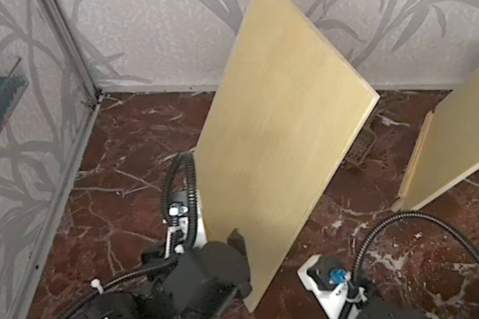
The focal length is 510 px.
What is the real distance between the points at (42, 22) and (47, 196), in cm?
36.4
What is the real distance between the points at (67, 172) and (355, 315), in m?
0.811
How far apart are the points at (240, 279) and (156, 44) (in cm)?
79.4
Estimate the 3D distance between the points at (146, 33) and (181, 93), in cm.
16.7
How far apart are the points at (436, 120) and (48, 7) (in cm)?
82.9
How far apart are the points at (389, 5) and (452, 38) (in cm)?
17.2
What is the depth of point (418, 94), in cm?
122.3
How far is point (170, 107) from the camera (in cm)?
120.1
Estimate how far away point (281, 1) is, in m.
0.722
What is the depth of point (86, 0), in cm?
107.7
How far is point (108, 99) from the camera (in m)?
1.220
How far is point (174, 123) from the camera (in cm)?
117.0
